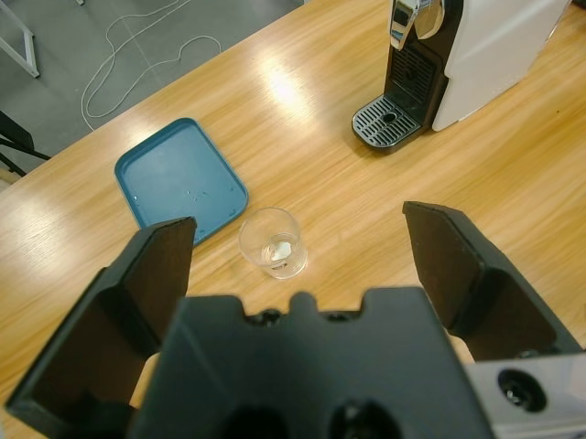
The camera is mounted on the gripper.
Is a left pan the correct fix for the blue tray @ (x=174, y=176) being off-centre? yes
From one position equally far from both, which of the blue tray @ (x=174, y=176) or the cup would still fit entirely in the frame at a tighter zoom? the cup
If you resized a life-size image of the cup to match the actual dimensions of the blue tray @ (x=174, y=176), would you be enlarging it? yes
